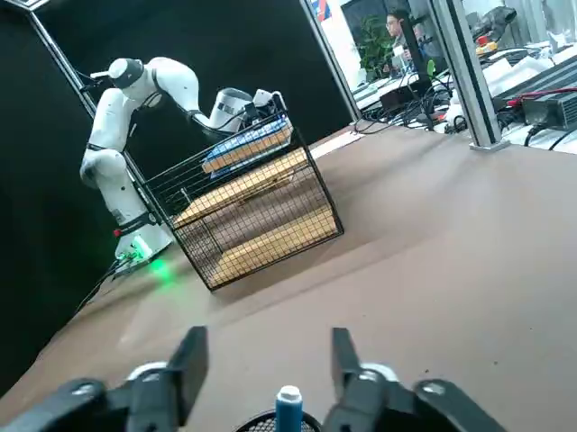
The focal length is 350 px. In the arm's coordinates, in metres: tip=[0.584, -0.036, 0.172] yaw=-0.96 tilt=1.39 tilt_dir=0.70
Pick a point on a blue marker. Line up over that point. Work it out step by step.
Blue marker: at (288, 399)
Spot straight below the gripper: (304, 394)
Gap right in the image: about -0.008 m
Gap up in the image: about -0.002 m
Image right, in the arm's axes = (cos(yaw), sin(yaw)) = (cos(-0.96), sin(-0.96)) = (0.574, -0.819)
Image up, in the arm's axes = (-sin(yaw), cos(yaw)) = (0.819, 0.574)
Move = gap right * image right + gap up * image up = -0.008 * (0.574, -0.819) + (-0.002) * (0.819, 0.574) = (-0.006, 0.005) m
Goal = tip + move = (0.584, -0.036) + (-0.006, 0.005) = (0.578, -0.031) m
Length of the move = sqrt((-0.006)^2 + 0.005^2) = 0.008 m
Lined up to begin with (within 0.02 m)? 0.008 < 0.02, so yes
